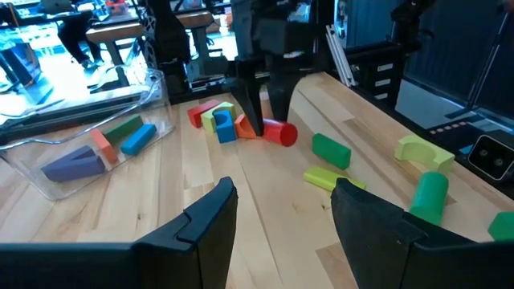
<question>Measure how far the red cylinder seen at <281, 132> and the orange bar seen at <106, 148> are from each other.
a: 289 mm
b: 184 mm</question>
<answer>a: 289 mm</answer>
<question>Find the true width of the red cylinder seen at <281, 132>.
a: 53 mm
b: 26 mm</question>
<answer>b: 26 mm</answer>
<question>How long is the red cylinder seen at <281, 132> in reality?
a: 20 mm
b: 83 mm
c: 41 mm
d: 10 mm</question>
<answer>c: 41 mm</answer>
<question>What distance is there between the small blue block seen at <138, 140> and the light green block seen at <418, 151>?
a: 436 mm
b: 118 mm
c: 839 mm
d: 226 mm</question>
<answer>a: 436 mm</answer>
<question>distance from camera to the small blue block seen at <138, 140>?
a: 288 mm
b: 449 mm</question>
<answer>b: 449 mm</answer>
